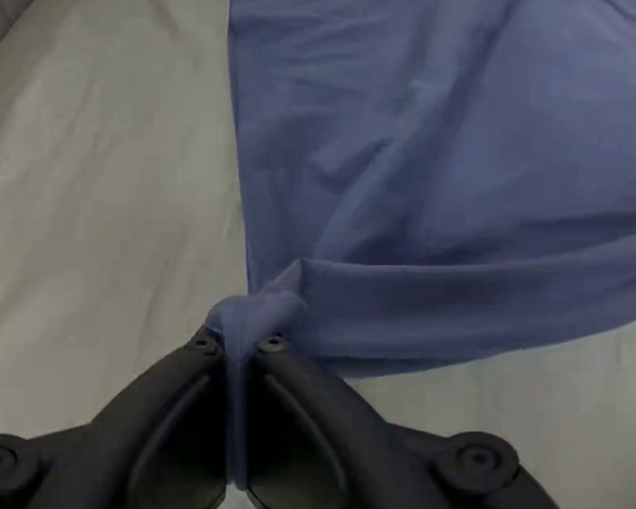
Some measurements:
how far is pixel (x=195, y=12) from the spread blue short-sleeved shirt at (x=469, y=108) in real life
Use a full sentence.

The spread blue short-sleeved shirt at (x=469, y=108) and pixel (x=195, y=12) are 27.3 cm apart.

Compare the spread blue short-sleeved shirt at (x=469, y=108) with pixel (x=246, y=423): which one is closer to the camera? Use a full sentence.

In the comparison between the spread blue short-sleeved shirt at (x=469, y=108) and pixel (x=246, y=423), the closer to the camera is pixel (x=246, y=423).

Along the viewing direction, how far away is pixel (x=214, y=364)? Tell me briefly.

The distance between the lens and pixel (x=214, y=364) is 8.7 cm.

